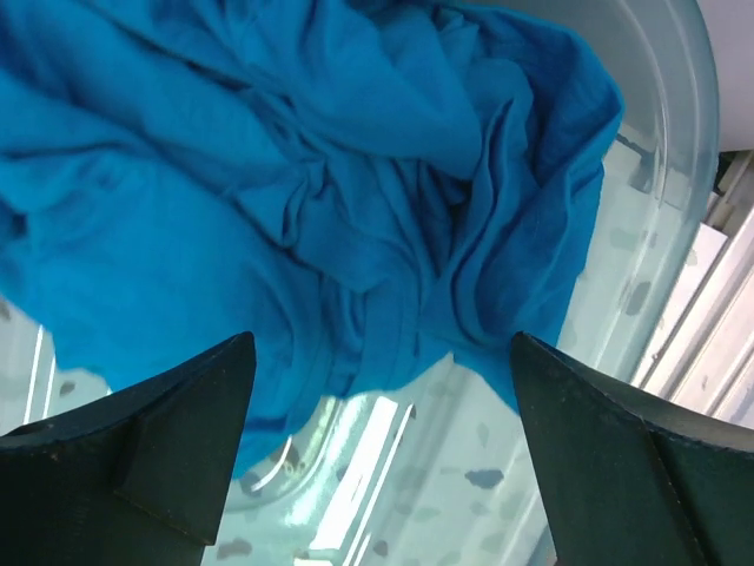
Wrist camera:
In the left-right direction, how far is the cloth at <357, 182> from the fingers in metres?
=> left: 0.009
What's the forward offset of the cloth at <357, 182> from the fingertips along the tool axis in metres? Number only.
=> 0.054
